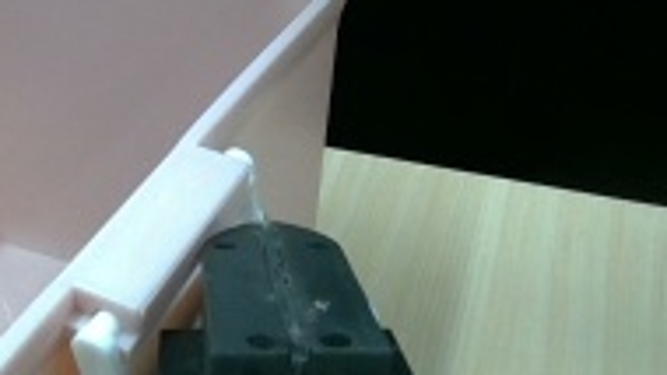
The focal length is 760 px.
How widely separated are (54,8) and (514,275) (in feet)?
0.59

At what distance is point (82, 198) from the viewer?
25.3cm

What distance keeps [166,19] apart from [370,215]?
130mm

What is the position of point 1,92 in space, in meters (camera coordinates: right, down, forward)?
(-0.110, -0.032, 0.242)

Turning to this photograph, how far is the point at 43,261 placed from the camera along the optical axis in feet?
0.87

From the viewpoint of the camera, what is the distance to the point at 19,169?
0.841 ft

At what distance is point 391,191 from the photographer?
1.061 ft

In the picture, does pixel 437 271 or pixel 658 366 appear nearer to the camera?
pixel 658 366

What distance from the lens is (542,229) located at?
30.9 cm

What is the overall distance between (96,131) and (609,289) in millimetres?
184

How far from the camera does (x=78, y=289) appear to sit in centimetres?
7.3

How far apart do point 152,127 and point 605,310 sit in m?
0.16

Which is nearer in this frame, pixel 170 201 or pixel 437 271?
pixel 170 201

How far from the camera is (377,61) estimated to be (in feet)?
2.42

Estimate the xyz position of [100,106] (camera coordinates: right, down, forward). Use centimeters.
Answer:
(-7.3, -2.5, 23.2)

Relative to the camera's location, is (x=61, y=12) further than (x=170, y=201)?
Yes

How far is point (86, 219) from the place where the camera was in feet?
0.84

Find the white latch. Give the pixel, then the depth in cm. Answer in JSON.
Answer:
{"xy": [163, 250], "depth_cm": 8.0}
